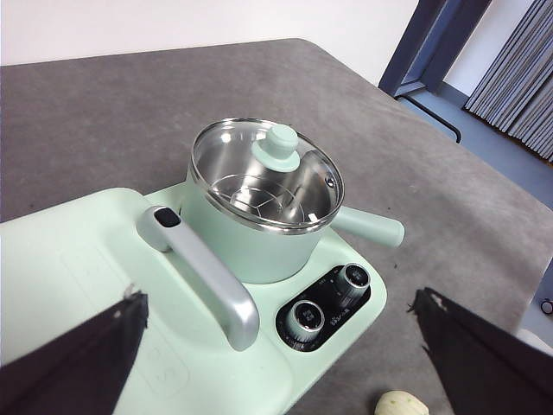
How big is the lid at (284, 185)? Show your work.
Real size ≈ 15.2 cm
Edge pixels: (198, 137), (335, 214)
Apparent size = √((335 - 198)² + (214 - 137)²) = 157 px
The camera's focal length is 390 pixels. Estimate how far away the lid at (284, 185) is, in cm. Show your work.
Distance from the camera = focal length × real size / apparent size = 390 × 15.2 / 157 = 37.8 cm
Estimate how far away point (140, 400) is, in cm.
26.1
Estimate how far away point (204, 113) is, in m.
0.68
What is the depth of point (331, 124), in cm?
79.7
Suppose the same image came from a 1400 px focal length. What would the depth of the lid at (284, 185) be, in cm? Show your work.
Distance from the camera = focal length × real size / apparent size = 1400 × 15.2 / 157 = 135.5 cm
